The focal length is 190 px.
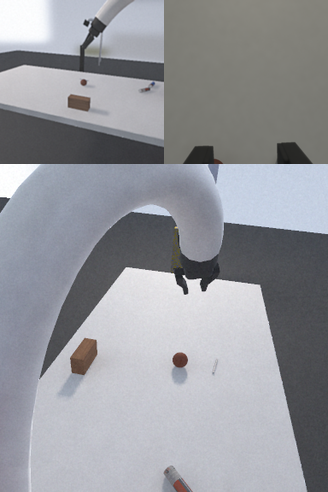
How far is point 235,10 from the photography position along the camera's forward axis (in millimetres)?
433

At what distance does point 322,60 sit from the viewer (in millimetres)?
416

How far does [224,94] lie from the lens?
341mm

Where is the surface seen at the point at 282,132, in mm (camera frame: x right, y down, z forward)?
(65, 88, 331)

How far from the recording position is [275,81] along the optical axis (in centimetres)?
37.2

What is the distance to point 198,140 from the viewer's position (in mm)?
300

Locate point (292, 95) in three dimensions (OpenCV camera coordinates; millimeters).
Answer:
(90, 25, 366)

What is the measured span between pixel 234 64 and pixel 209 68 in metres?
0.051

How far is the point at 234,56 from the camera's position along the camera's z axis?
0.379 metres

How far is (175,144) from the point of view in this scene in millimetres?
292

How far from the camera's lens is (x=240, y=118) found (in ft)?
1.075

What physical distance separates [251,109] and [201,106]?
0.293 feet

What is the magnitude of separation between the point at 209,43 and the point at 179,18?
0.088 m

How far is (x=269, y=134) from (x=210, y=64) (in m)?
0.171

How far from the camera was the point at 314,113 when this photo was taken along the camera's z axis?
358 mm

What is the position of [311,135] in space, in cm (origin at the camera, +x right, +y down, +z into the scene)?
(11.7, 9.5, 33.8)

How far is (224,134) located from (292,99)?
145mm
